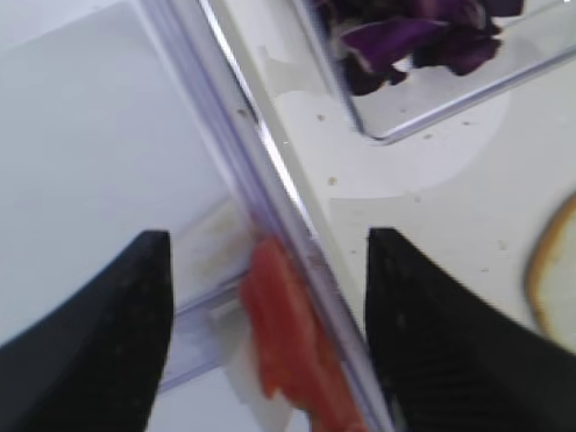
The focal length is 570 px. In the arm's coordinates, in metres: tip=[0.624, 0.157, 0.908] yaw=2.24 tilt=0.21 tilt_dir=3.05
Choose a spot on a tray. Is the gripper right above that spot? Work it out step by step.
Tray: at (571, 16)
Spot straight below the gripper: (224, 142)
Gap right in the picture ≈ 0.147 m
Gap up in the picture ≈ 0.050 m
Picture right, in the arm's axes = (cos(yaw), sin(yaw)) = (cos(2.24), sin(2.24)) = (-0.620, 0.784)
Picture up, in the arm's axes = (-sin(yaw), cos(yaw)) = (-0.784, -0.620)
Move = gap right × picture right + gap up × picture up = 0.147 × (-0.620, 0.784) + 0.050 × (-0.784, -0.620) = (-0.130, 0.084) m
New position = tip + move = (0.624, 0.157) + (-0.130, 0.084) = (0.494, 0.241) m
Distance to move = √((-0.130)² + 0.084²) = 0.155 m
Lined up (within 0.02 m)? 0.155 ≥ 0.02, so no
